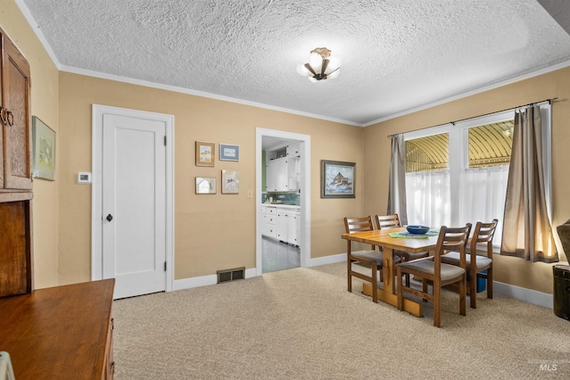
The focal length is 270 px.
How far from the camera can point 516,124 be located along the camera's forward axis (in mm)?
2978

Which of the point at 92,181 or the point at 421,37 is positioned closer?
the point at 421,37

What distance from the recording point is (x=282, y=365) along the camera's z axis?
1.85 meters

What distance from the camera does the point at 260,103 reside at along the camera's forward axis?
12.8ft

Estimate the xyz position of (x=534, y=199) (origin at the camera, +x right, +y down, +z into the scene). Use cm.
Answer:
(263, 10, 279)

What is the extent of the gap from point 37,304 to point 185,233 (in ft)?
7.10

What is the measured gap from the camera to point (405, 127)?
4.26m

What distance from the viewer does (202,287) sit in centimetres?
335

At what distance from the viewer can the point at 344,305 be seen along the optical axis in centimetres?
282

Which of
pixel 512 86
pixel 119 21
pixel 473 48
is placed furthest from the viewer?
pixel 512 86

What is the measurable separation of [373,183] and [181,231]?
10.9 ft

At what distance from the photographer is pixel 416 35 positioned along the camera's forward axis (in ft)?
7.32

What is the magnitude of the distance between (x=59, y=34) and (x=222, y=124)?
5.91ft

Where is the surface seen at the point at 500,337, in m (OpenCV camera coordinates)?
(1.76, 1.21, 2.17)

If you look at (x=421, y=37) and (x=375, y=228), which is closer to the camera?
(x=421, y=37)

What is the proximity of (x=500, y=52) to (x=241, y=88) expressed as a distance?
272 centimetres

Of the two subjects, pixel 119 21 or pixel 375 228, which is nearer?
pixel 119 21

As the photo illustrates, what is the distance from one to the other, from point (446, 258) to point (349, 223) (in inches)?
44.3

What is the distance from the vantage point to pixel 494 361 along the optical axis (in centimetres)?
187

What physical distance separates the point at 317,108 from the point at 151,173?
255 centimetres

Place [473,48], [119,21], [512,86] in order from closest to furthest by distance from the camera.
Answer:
[119,21], [473,48], [512,86]

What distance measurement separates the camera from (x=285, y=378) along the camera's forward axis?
67.6 inches

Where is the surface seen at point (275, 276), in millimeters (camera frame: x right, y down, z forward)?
(-141, 1246, 3801)
